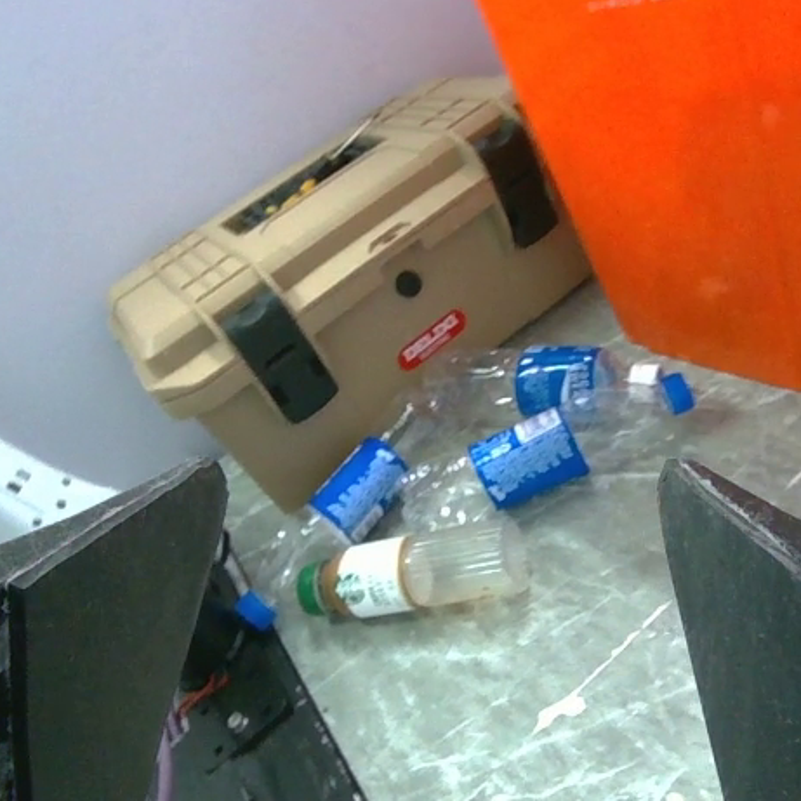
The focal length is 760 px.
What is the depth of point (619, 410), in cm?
59.2
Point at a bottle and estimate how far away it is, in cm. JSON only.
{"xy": [459, 565], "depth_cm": 51.1}
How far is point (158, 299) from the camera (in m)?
0.633
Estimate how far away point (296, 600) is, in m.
0.579
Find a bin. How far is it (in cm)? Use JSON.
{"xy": [761, 105], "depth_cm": 41.4}
